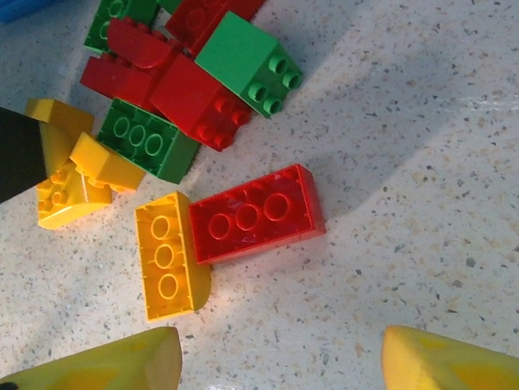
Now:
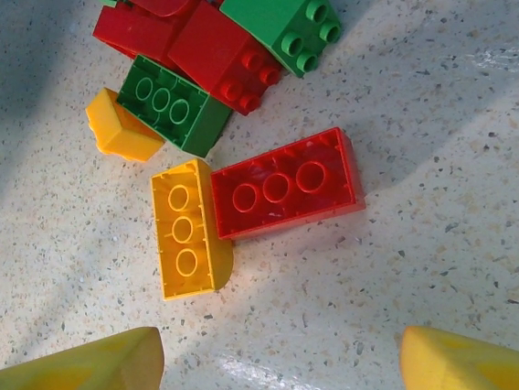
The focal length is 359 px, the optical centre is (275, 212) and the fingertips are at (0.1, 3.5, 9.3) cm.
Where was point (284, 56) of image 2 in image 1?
[252, 102]
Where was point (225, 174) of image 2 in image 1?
[202, 205]
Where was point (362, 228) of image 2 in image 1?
[324, 250]
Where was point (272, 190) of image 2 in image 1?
[244, 219]
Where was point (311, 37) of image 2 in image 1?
[275, 84]
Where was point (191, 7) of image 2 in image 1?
[169, 60]
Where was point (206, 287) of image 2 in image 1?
[187, 308]
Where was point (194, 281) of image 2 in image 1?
[175, 303]
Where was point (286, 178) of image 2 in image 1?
[255, 208]
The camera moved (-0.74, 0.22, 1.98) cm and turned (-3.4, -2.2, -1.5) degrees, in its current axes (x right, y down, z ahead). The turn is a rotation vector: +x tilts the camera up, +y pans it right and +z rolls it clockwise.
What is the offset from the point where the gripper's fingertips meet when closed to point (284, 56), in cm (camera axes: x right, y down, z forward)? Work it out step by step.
Match in image 1: (252, 102)
Lens distortion: small
Without the rotation = (252, 102) rotated by (3.4, 2.2, 1.5) degrees = (269, 78)
Disparity in y = 78 - 56 = 22 px
Pixels from centre = 78 - 212 = -134 px
Depth = (focal length * move down - pixels from centre * move ahead) / disparity = (359 * 0.22 - (-134) * 1.98) / 22 = (78.98 - (-265.32)) / 22 = 344.3 / 22 = 15.7 cm
Right of the camera = (x - centre x) * depth / focal length = (284 - 275) * 15.7 / 359 = 0.4 cm
Down from the camera = (y - centre y) * depth / focal length = (56 - 212) * 15.7 / 359 = -6.8 cm
From the fingertips = (right, down, depth) - fingertips = (0.4, -6.8, 15.7) - (0.1, 3.5, 9.3) = (0.3, -10.3, 6.4) cm
Would the fingertips close on that exact spot? no
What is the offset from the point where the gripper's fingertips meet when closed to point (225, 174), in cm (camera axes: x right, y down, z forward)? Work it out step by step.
Match in image 1: (202, 205)
Lens distortion: small
Without the rotation = (202, 205) rotated by (3.4, 2.2, 1.5) degrees = (217, 182)
Disparity in x = 217 - 225 = -8 px, too small to triangulate
Depth by eye: about 16.4 cm
Right of the camera = (x - centre x) * depth / focal length = (225 - 275) * 16.4 / 359 = -2.3 cm
Down from the camera = (y - centre y) * depth / focal length = (174 - 212) * 16.4 / 359 = -1.7 cm
From the fingertips = (right, down, depth) - fingertips = (-2.3, -1.7, 16.4) - (0.1, 3.5, 9.3) = (-2.4, -5.2, 7.1) cm
Would the fingertips close on that exact spot? no
